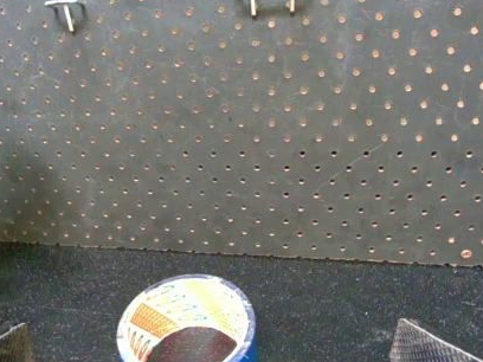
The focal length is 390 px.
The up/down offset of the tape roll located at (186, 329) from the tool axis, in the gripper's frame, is 158 millimeters down.
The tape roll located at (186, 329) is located 221 millimeters from the end effector's fingertips.
